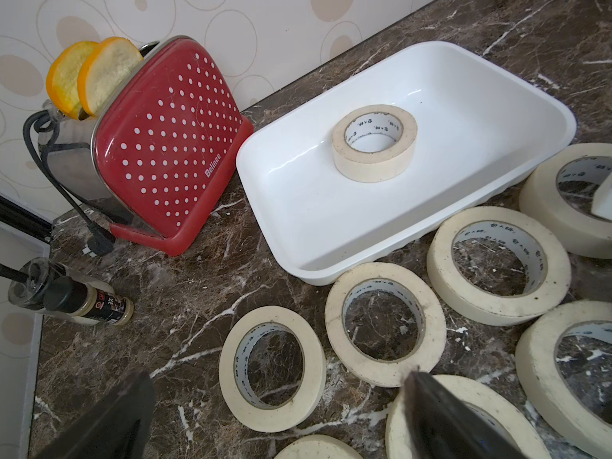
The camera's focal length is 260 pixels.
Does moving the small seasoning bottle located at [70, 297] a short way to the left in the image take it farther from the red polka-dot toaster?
Yes.
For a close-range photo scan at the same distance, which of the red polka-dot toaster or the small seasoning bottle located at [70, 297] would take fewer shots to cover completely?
The small seasoning bottle.
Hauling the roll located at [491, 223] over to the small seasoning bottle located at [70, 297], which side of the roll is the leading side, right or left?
Left.
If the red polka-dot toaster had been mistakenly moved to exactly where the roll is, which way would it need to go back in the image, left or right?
Left.
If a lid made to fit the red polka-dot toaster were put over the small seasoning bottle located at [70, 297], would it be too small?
No.
